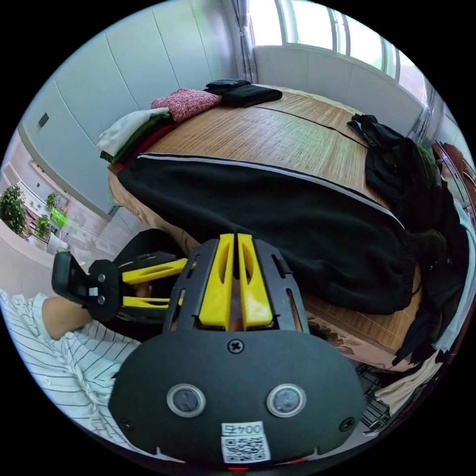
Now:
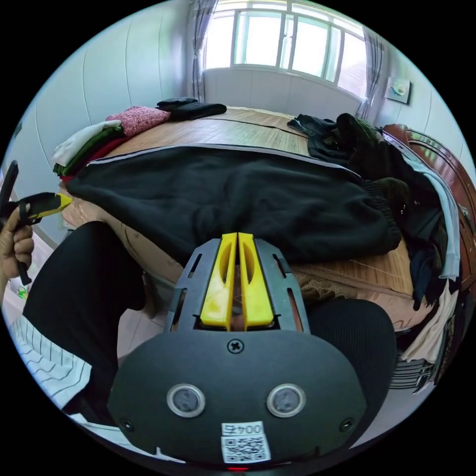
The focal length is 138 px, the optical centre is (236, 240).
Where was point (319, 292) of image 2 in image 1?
[320, 325]
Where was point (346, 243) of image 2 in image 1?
[353, 301]
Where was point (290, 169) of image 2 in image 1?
[337, 207]
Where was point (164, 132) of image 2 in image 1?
[216, 122]
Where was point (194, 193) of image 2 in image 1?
[245, 226]
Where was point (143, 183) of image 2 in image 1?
[200, 201]
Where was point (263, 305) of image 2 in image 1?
moved
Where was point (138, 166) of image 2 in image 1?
[193, 177]
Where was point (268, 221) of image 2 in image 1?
[299, 270]
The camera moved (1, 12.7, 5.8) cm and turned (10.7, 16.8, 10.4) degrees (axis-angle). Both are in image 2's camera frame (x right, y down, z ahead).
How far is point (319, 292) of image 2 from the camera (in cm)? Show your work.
Same point in image 1: (320, 325)
Lens distortion: too large to triangulate
Depth by eye ≈ 20.9 cm
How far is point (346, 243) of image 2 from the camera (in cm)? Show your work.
Same point in image 1: (353, 301)
Lens distortion: too large to triangulate
Depth by eye ≈ 19.7 cm
